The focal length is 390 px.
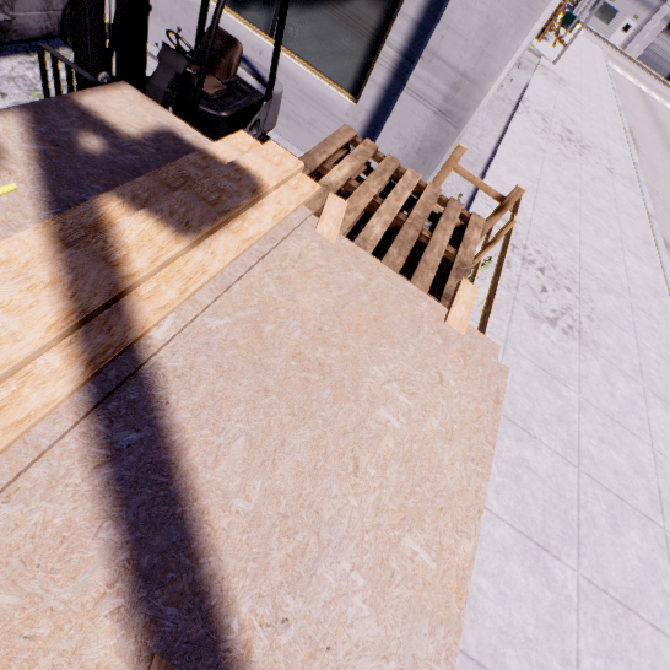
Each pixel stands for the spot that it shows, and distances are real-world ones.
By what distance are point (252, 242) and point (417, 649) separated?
6.32 feet

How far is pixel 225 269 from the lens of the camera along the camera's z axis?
6.53ft

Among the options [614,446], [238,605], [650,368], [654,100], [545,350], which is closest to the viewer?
[238,605]

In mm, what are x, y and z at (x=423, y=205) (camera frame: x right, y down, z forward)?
(927, -1358, 4301)

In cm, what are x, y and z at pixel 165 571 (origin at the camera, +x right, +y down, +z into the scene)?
(-51, 71, 111)

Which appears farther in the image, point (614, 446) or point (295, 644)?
point (614, 446)

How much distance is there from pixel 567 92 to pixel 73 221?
76.8 ft

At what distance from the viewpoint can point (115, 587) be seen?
104 centimetres

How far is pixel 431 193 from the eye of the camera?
4543mm

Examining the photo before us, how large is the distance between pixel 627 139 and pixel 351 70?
1866 centimetres

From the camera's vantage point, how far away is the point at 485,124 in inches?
456

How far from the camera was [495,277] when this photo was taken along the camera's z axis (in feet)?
14.0

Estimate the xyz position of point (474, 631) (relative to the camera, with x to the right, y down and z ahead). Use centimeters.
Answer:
(111, 237, 308)

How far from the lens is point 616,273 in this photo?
29.0 feet

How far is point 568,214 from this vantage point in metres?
9.73

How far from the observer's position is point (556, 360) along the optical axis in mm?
5871

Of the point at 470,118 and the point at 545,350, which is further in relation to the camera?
the point at 545,350

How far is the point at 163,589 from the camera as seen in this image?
109 cm

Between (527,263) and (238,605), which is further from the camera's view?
(527,263)

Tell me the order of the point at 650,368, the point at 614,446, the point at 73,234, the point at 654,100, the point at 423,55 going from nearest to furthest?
the point at 73,234
the point at 423,55
the point at 614,446
the point at 650,368
the point at 654,100

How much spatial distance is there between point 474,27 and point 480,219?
2.03 m

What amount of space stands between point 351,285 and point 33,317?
1482 millimetres

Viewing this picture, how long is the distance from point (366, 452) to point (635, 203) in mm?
15054
